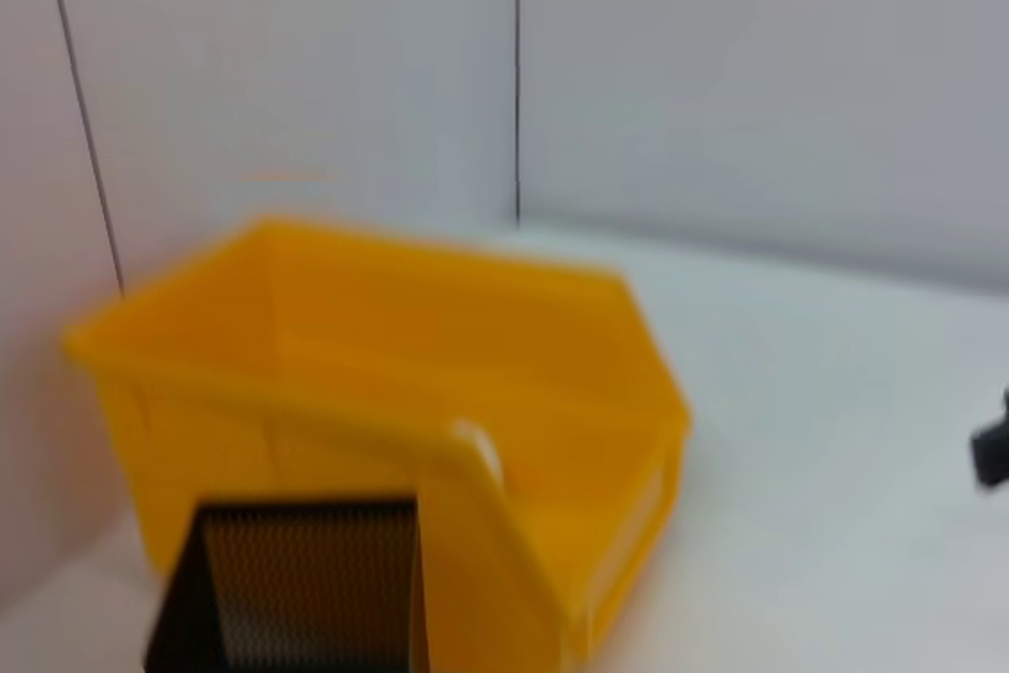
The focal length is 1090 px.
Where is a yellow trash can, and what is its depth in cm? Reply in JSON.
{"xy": [313, 359], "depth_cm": 53.7}
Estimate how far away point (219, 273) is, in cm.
49.8
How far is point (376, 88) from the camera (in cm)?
65.2
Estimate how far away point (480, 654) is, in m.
0.41
